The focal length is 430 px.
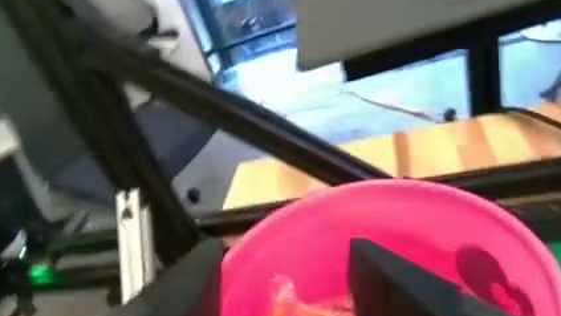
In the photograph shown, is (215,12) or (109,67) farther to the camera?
(215,12)

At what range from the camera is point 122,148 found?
1.024ft

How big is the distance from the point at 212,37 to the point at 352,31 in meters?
2.693

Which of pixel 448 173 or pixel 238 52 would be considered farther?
pixel 238 52

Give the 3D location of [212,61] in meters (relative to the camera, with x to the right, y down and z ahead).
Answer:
(-0.514, -0.720, 3.248)

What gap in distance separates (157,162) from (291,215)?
5.76 inches

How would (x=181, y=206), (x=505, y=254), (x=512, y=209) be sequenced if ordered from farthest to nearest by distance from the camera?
(x=181, y=206)
(x=512, y=209)
(x=505, y=254)

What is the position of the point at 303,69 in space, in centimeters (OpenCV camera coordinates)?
(3.0, -12.1, 60.4)

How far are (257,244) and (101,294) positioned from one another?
0.276 metres

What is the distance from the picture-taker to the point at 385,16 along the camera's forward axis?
0.636 m

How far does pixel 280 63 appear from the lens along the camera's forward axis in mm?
3207

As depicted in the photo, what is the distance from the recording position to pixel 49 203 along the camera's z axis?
139.3 centimetres

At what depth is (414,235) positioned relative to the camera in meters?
0.222

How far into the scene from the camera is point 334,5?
0.758m

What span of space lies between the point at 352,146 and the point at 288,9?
2709 mm

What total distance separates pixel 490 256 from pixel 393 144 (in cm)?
27.9

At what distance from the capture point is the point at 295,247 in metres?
0.226

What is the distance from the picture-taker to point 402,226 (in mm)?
224

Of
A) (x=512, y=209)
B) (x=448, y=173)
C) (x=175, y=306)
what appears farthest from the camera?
(x=448, y=173)

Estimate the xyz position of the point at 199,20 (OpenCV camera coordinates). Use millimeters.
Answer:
(-582, -975, 3085)

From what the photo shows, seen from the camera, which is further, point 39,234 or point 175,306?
point 39,234

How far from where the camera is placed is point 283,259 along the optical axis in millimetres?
223

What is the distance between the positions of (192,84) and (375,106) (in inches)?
79.83
